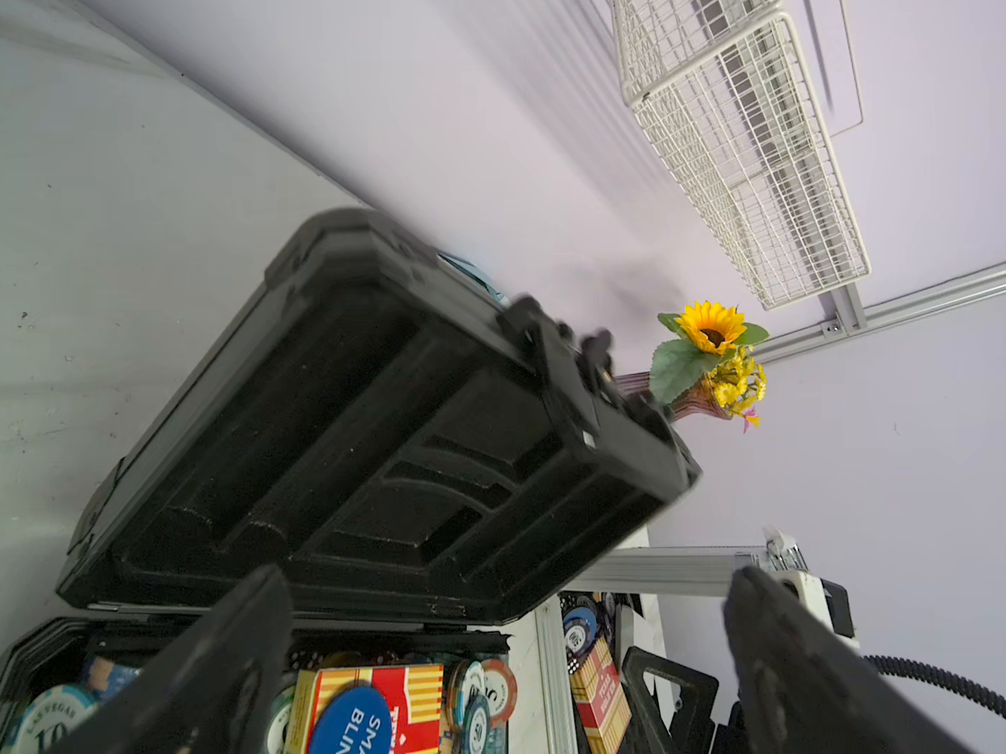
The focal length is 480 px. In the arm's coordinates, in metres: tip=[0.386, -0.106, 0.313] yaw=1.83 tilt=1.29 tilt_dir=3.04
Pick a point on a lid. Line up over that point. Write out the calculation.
Lid: pixel (376, 434)
Going straight down, the gripper lands at: (126, 655)
Offset right in the picture ≈ 0.023 m
Offset up in the picture ≈ 0.068 m
Picture right, in the arm's axes = (cos(yaw), sin(yaw)) = (cos(1.83), sin(1.83)) = (-0.256, 0.967)
Picture up, in the arm's axes = (-sin(yaw), cos(yaw)) = (-0.967, -0.256)
Move = offset right * picture right + offset up * picture up = 0.023 * (-0.256, 0.967) + 0.068 * (-0.967, -0.256) = (-0.072, 0.005) m
Goal = tip + move = (0.386, -0.106) + (-0.072, 0.005) = (0.314, -0.101) m
Distance to move = sqrt((-0.072)^2 + 0.005^2) = 0.072 m
Lined up already (within 0.02 m)? 0.072 >= 0.02, so no
